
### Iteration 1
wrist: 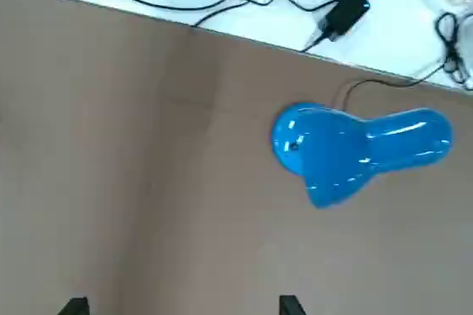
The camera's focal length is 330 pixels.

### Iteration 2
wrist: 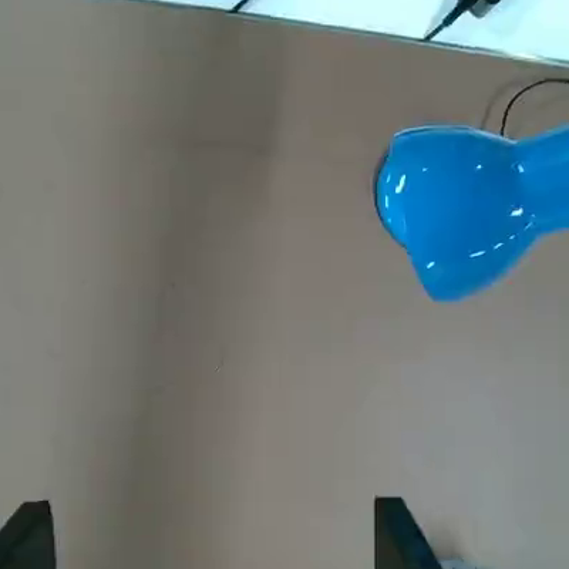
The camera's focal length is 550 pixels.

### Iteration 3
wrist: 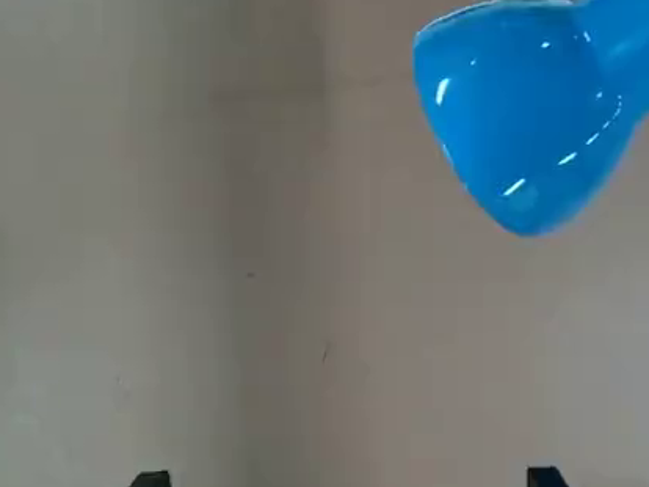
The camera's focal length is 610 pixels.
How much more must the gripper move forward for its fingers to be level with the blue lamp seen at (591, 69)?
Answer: 0.090 m along the approach axis.
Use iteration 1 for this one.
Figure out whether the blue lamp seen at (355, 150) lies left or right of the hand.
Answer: Easy: right.
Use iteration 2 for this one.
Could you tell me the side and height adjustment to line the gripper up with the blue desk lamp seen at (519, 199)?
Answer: 0.151 m to the right and 0.097 m up, then it's aligned.
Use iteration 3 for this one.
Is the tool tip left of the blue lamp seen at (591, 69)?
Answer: Yes
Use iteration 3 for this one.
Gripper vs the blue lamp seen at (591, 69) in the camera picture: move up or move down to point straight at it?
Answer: Move the hand up.
